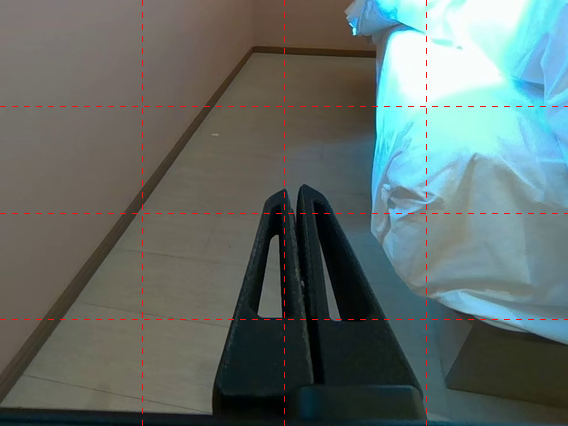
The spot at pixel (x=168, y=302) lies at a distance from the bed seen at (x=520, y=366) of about 78.9 cm.
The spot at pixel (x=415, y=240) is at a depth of 53.3 cm.
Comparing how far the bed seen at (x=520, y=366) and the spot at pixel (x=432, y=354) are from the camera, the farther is the spot at pixel (x=432, y=354).
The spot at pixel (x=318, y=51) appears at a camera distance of 256.9 cm.
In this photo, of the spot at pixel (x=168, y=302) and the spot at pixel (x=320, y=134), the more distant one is the spot at pixel (x=320, y=134).
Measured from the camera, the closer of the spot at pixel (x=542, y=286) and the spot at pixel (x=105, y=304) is the spot at pixel (x=542, y=286).
